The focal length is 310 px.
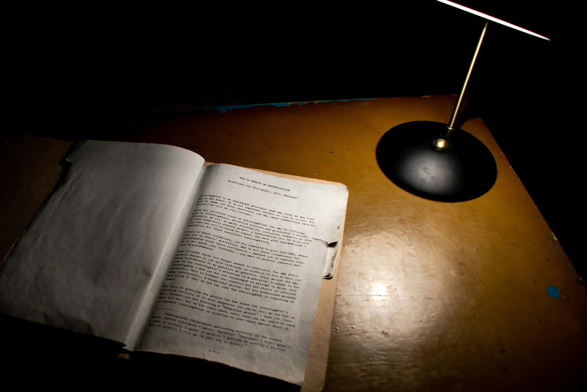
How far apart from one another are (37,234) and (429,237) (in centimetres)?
68

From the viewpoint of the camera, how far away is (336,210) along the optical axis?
581 mm

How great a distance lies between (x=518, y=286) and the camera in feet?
1.76

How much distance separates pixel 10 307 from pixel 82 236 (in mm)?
131

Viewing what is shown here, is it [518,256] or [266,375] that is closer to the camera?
[266,375]

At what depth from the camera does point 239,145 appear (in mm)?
735

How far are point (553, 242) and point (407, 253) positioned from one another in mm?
279

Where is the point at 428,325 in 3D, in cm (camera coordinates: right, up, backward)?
(21, -20, -49)

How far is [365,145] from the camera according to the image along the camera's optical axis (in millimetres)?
747

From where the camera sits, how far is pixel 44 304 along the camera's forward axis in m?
0.42

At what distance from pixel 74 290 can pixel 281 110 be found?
61 centimetres

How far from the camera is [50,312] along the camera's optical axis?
16.2 inches

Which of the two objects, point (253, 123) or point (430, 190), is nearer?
point (430, 190)

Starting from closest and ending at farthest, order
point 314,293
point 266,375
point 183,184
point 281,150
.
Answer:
1. point 266,375
2. point 314,293
3. point 183,184
4. point 281,150

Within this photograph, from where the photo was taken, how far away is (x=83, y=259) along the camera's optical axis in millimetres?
468

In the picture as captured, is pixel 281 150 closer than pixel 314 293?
No

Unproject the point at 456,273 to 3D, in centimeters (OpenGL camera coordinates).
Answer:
(28, -13, -55)

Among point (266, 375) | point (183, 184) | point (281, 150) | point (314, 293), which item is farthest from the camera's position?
point (281, 150)

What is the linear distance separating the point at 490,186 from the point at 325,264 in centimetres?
39

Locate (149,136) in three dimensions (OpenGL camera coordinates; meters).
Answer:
(-0.35, 0.14, -0.74)

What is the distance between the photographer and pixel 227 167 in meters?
0.61

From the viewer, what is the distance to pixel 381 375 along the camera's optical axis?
44cm

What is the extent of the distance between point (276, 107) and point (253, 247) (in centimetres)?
45
